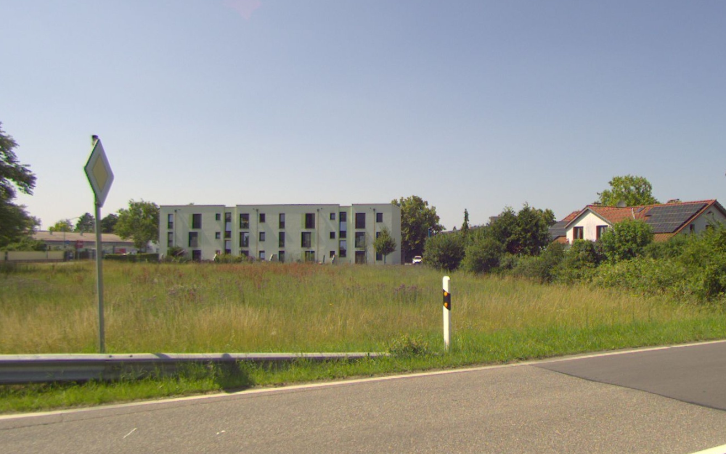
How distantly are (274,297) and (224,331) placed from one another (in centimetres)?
834

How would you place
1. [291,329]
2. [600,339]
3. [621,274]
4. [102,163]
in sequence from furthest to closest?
[621,274]
[291,329]
[600,339]
[102,163]

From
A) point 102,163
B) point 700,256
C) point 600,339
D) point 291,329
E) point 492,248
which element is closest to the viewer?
point 102,163

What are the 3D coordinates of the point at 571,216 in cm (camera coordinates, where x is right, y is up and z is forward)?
(2151, 109, 5424)

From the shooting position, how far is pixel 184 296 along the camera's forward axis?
21213 mm

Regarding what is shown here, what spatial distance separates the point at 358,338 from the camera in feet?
44.4

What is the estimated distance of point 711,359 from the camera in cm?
710

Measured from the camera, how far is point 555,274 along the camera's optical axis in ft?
127

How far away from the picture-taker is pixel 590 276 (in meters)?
30.0

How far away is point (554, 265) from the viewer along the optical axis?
38.3m

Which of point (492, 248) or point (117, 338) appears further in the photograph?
point (492, 248)

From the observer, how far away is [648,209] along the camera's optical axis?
163ft

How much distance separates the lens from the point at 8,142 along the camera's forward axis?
52.4 metres

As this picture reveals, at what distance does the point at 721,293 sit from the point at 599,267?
574 inches

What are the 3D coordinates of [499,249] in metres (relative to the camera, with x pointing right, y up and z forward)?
(12.34, -1.93, 48.13)

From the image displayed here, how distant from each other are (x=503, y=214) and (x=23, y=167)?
1801 inches

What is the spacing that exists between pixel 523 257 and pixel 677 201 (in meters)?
15.8

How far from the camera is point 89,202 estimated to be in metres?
6.88

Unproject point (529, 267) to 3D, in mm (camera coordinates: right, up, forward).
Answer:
(13275, -3120, 42156)

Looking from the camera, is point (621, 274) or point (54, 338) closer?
point (54, 338)

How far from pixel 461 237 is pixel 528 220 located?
9206mm

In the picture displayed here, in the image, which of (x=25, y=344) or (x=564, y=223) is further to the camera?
(x=564, y=223)

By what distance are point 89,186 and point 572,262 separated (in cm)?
3715
